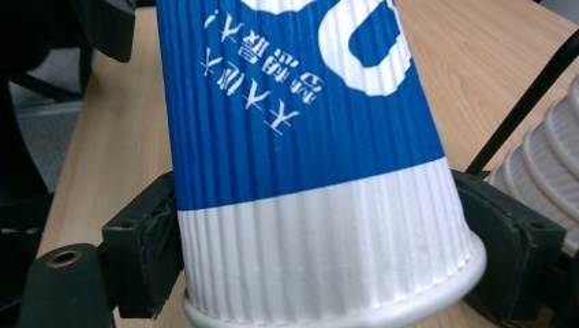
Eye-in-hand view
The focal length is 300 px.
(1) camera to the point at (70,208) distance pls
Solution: 192 mm.
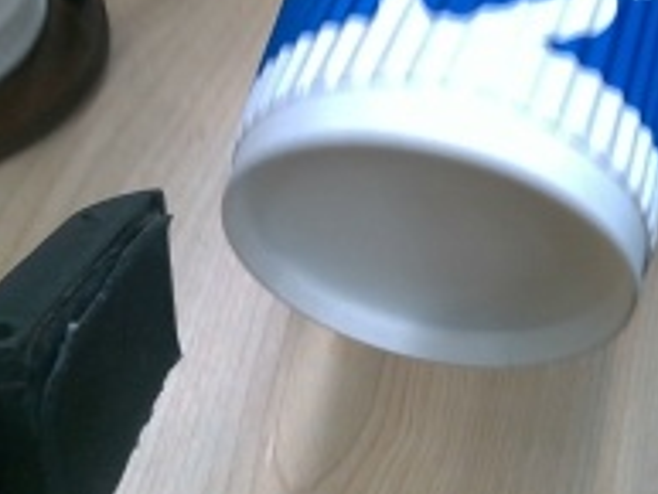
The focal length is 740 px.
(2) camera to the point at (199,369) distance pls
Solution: 193 mm.
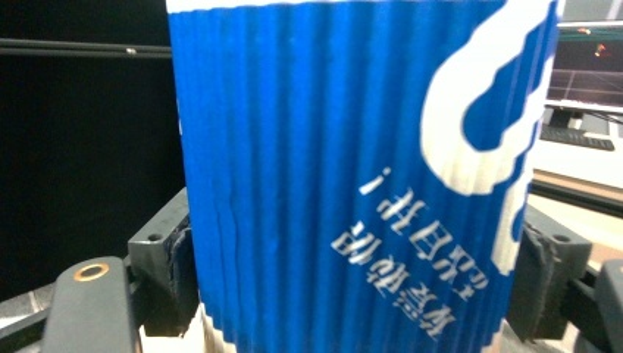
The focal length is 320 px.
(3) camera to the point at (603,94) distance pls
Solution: 1358 mm.
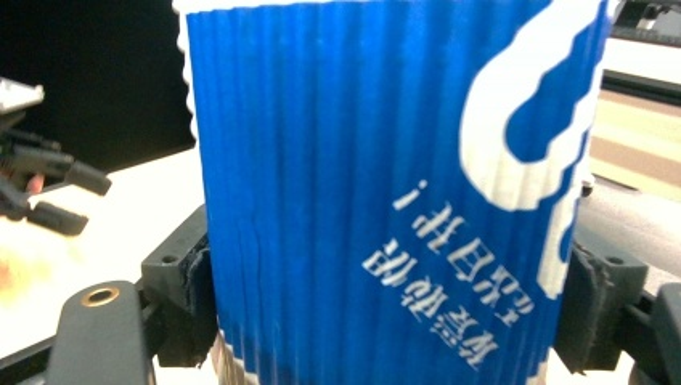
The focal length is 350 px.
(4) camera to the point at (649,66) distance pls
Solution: 1082 mm.
